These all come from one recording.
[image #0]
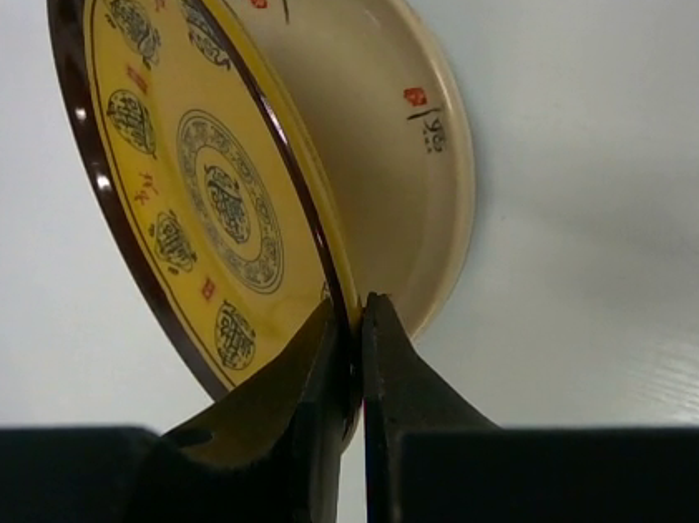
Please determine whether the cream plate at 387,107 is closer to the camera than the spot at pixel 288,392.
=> No.
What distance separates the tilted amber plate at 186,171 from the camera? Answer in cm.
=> 18.7cm.
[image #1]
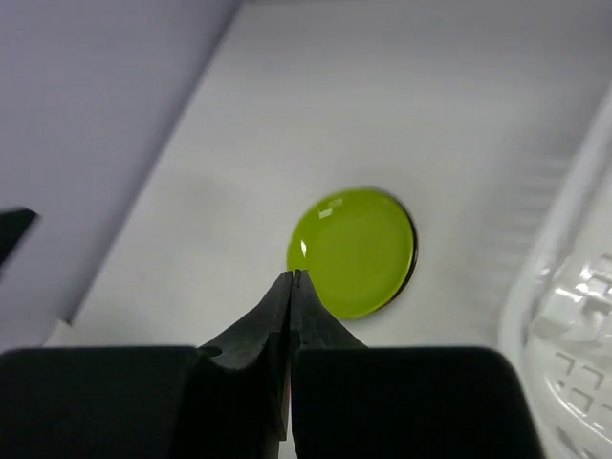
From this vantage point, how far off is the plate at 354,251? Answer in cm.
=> 45.1cm.
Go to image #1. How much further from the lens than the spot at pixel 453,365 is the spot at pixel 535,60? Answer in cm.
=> 41.8cm.
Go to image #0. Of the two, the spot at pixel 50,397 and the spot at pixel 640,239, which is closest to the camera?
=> The spot at pixel 640,239.
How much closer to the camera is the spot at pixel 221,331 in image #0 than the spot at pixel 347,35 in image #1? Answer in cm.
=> 40.4cm.
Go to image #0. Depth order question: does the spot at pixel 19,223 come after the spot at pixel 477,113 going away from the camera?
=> Yes.
